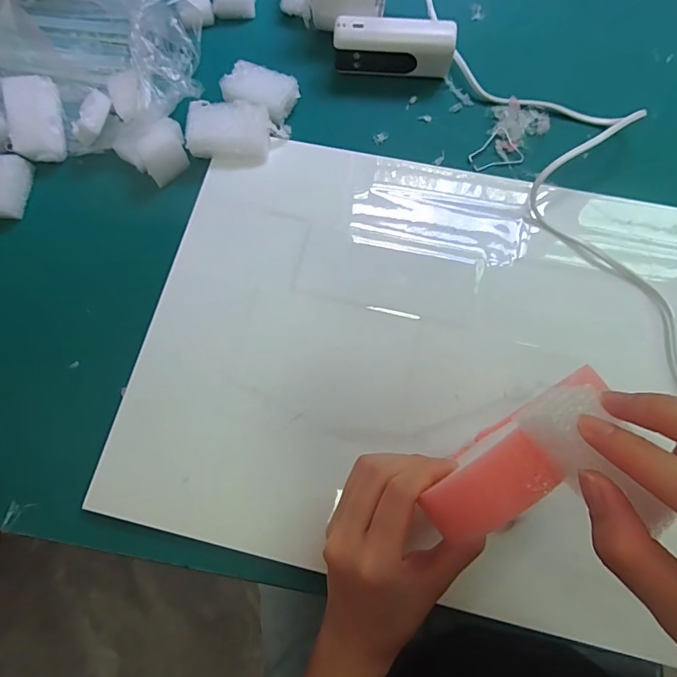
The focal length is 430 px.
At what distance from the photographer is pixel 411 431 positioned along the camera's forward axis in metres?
0.284

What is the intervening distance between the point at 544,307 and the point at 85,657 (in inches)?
45.58

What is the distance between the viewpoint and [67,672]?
911 mm

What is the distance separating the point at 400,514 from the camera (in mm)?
202

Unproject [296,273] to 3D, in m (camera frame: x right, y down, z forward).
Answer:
(-0.031, -0.048, 0.318)

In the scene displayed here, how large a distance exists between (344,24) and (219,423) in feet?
1.050

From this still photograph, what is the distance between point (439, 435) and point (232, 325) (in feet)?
0.524

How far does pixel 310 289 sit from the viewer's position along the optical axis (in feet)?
1.033

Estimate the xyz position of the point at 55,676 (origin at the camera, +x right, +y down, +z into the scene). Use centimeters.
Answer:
(-59.2, 70.6, 90.6)

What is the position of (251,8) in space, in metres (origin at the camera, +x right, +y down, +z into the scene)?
(-0.080, -0.301, 0.395)

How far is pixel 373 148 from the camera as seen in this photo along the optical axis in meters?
0.355

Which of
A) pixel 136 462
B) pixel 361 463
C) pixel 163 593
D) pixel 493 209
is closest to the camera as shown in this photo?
pixel 361 463

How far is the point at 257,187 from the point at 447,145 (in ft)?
0.517

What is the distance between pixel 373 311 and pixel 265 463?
0.127 metres

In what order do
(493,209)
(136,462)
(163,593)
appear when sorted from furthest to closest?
(163,593), (493,209), (136,462)

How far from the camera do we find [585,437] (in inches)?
5.85

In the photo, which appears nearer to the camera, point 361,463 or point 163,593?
point 361,463

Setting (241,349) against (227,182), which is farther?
(227,182)

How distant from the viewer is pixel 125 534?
10.71 inches

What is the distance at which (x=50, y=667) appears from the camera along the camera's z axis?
2.979ft

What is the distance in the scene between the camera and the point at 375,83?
0.372 meters

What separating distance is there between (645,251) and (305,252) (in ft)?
0.800
